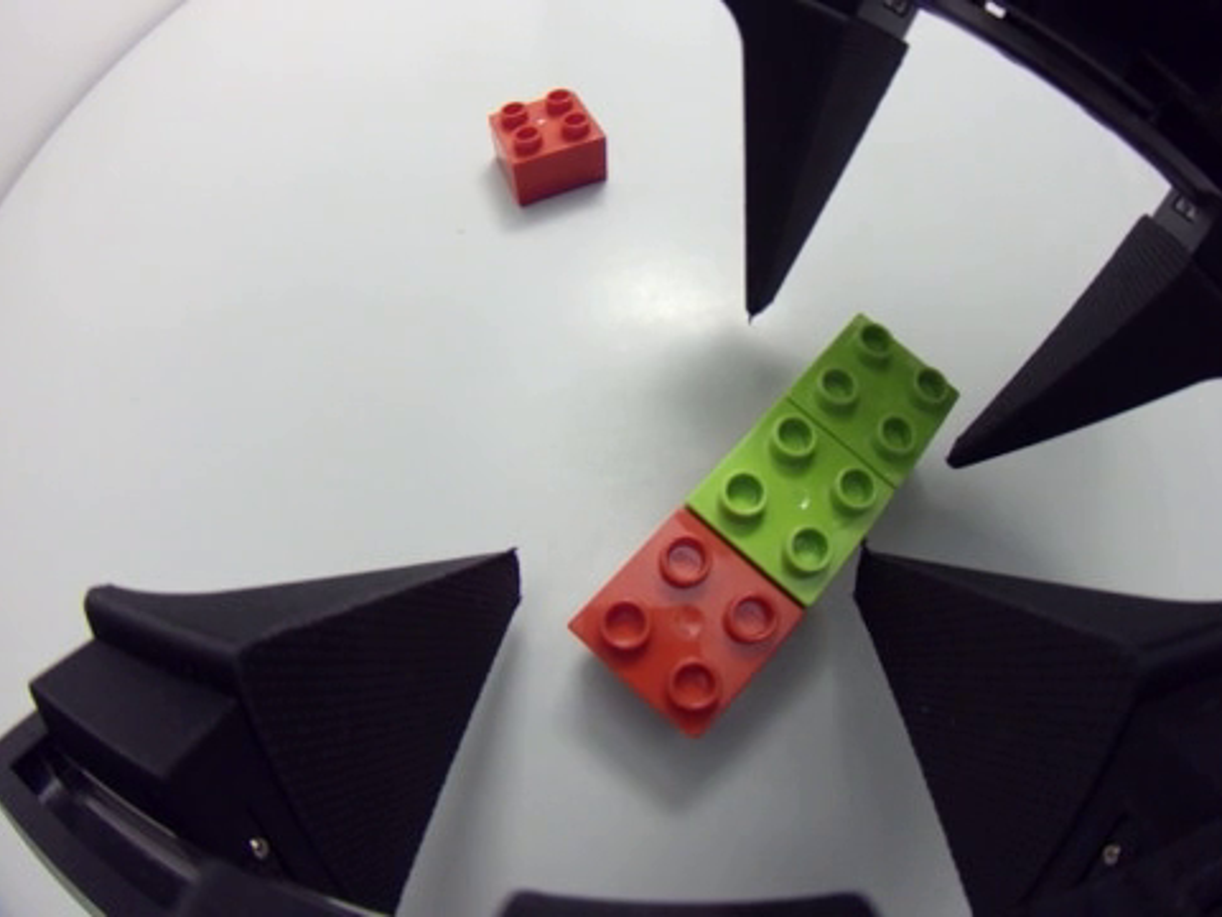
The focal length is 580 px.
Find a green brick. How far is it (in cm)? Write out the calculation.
Location: (793, 497)
Opposite edges: (733, 448), (851, 549)
Size in pixels = sqrt((851 - 733)^2 + (549 - 448)^2) = 155 px
Real size ≈ 3.0 cm
Distance = focal length * real size / size in pixels = 580 * 3.0 / 155 = 11.2 cm
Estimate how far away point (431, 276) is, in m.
0.159
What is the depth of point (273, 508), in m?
0.125
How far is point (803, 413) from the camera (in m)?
0.117
